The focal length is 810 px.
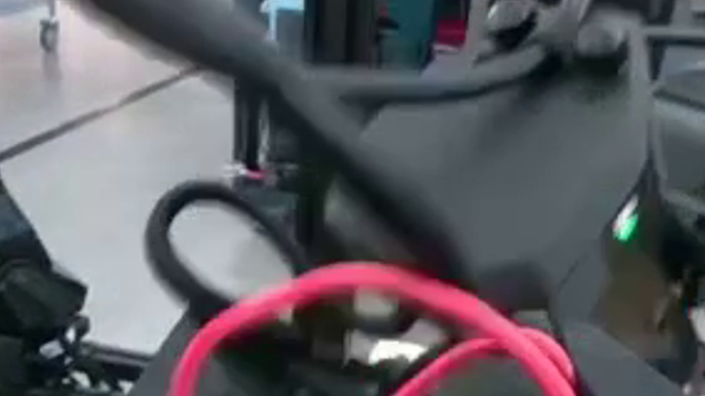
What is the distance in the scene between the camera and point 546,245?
0.476ft

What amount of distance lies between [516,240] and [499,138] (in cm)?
2.4

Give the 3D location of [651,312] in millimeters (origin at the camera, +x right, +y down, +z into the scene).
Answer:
(75, 29, 192)

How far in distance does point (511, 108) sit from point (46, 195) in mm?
2849

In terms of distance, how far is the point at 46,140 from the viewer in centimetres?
328.4

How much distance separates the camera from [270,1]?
2.34 meters

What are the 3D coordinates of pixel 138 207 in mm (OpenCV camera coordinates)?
(-678, 34, 2755)

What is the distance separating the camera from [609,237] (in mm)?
154

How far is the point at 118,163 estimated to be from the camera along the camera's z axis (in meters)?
3.10

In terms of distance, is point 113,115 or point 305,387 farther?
point 113,115

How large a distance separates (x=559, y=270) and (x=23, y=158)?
320.0 centimetres

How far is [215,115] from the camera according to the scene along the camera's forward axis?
364.8cm

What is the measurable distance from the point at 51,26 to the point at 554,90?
4883mm

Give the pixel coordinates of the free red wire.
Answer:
(539, 359)

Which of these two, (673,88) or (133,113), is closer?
(673,88)

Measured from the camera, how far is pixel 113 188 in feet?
9.48

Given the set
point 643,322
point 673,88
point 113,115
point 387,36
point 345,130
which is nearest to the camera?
point 345,130

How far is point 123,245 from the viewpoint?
8.253 feet
